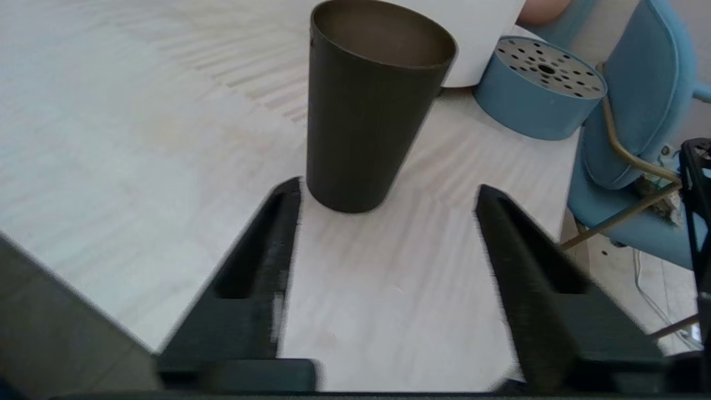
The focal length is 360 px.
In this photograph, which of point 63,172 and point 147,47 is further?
point 147,47

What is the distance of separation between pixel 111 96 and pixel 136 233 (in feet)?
0.499

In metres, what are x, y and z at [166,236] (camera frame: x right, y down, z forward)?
(-0.118, 0.020, 0.221)

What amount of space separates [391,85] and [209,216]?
0.472ft

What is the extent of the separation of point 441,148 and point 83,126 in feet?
0.956

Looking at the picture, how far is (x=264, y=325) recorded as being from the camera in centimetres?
7.7

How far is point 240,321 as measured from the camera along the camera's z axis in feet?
0.244

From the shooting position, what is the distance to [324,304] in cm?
21.0

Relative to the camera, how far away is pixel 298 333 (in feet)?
0.644

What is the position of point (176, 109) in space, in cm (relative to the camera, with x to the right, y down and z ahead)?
(-15.2, -7.9, 30.3)

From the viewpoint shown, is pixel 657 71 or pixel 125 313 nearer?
pixel 125 313

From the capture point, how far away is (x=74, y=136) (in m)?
0.262

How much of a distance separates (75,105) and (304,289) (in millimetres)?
241

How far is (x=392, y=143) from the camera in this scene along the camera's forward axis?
0.213 m

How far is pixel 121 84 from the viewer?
312 mm

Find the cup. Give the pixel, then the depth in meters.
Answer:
(366, 105), 0.190 meters

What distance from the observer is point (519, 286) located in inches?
3.73
